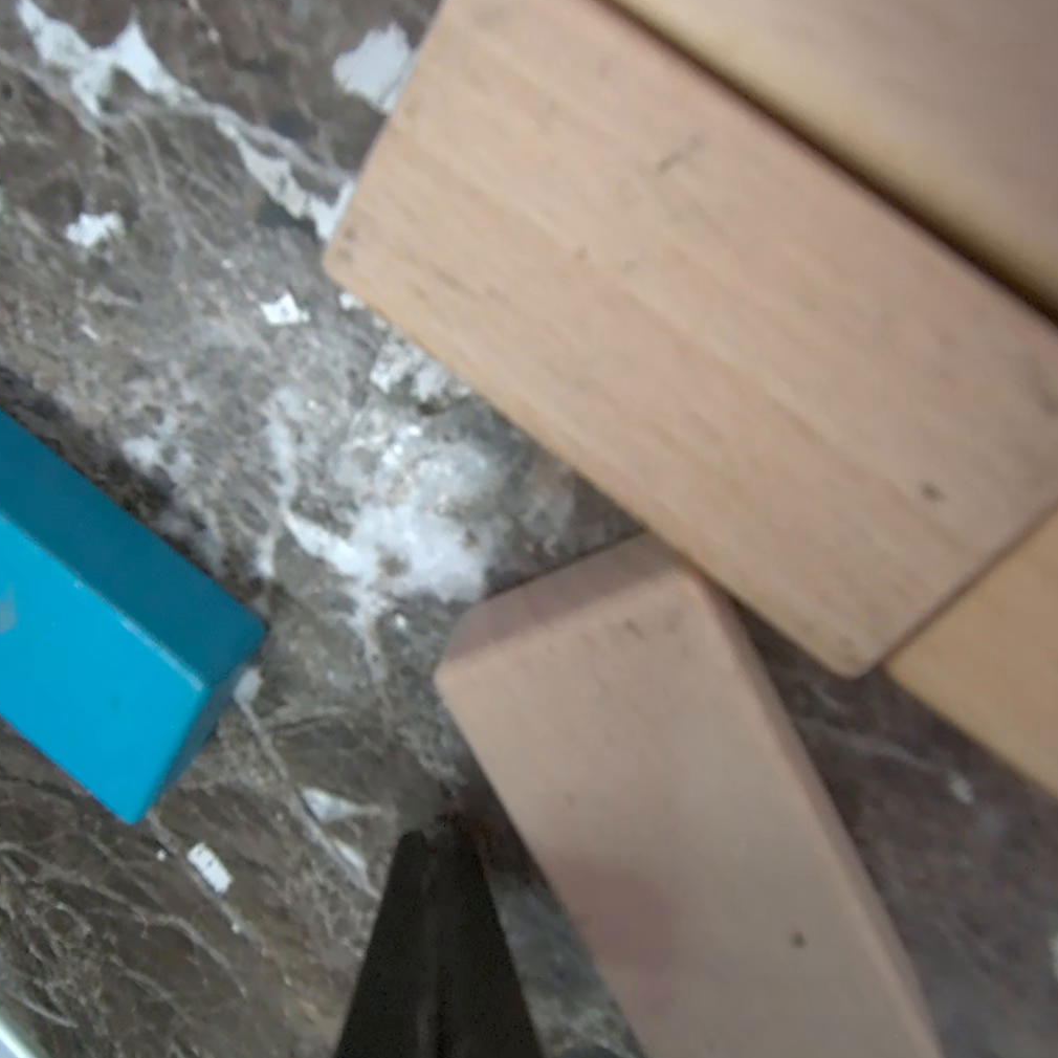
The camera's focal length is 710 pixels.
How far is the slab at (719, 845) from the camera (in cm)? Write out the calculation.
Real size ≈ 3.0 cm
Opposite edges: (575, 921), (823, 791)
Apparent size = √((823 - 575)² + (921 - 791)²) = 280 px
Depth = focal length · real size / apparent size = 710 · 3.0 / 280 = 7.6 cm
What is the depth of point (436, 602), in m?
0.09
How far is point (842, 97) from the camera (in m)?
0.05
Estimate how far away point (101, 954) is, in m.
0.13
